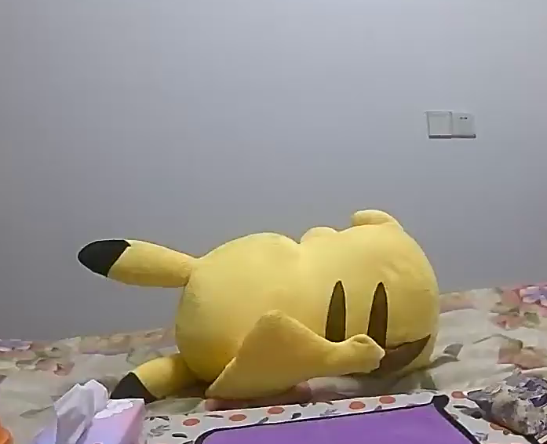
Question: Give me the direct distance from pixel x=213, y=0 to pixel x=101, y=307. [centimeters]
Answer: About 109.8 centimeters.

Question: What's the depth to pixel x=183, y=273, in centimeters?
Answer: About 83.5 centimeters.

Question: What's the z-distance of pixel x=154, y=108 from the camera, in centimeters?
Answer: About 186.1 centimeters.

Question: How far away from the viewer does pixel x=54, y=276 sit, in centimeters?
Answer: About 187.0 centimeters.

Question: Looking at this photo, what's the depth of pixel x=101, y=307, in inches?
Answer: About 74.5 inches.

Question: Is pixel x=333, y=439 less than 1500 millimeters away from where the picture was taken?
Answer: Yes.

